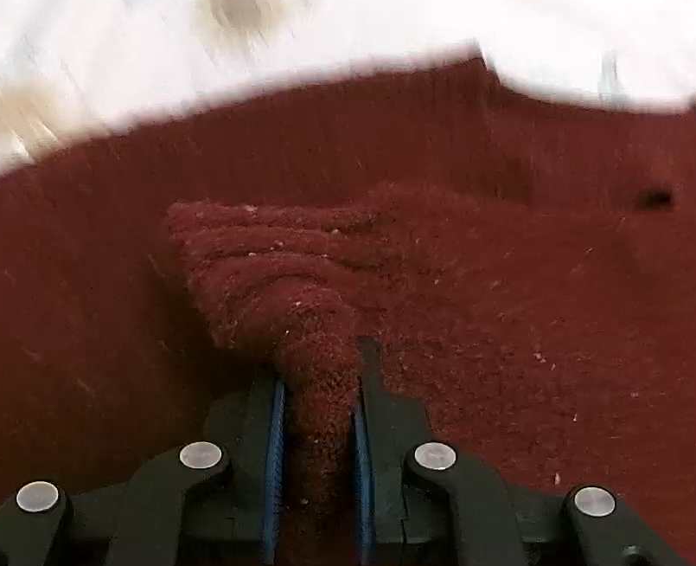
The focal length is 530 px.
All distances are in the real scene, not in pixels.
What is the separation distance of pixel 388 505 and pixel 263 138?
5.54 inches

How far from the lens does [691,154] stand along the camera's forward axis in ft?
0.72

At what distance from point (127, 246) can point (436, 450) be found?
118 mm

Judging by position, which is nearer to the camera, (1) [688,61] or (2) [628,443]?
(2) [628,443]

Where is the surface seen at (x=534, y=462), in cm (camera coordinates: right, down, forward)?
(5.2, 5.1, 13.7)

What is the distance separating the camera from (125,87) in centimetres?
19.9

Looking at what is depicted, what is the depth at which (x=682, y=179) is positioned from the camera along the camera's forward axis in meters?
0.21

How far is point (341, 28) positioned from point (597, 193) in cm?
13.5

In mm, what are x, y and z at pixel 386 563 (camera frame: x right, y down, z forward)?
(6, 41, 70)

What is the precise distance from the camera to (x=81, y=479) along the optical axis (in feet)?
0.39

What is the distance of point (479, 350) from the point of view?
0.15m

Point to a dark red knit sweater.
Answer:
(566, 286)

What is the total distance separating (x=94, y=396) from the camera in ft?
0.43

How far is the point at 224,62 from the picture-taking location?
8.29 inches

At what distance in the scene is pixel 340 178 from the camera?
0.18 metres

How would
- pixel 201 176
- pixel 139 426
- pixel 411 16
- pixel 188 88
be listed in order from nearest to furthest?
pixel 139 426 → pixel 201 176 → pixel 188 88 → pixel 411 16

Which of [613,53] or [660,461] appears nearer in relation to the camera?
[660,461]

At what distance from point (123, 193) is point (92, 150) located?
2.3cm
